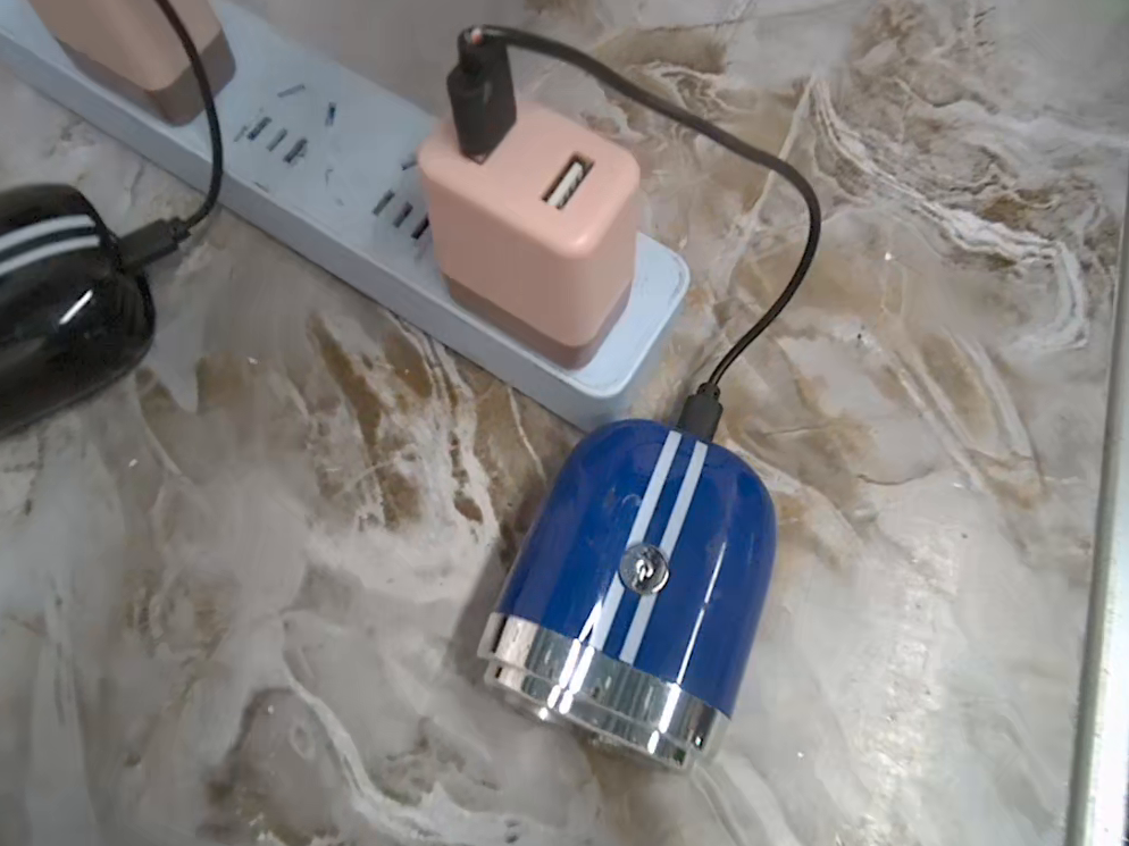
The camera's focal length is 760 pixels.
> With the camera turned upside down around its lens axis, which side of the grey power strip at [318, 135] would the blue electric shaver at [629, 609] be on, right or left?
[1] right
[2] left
2
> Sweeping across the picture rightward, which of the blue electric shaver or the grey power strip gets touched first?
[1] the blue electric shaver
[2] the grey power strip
2
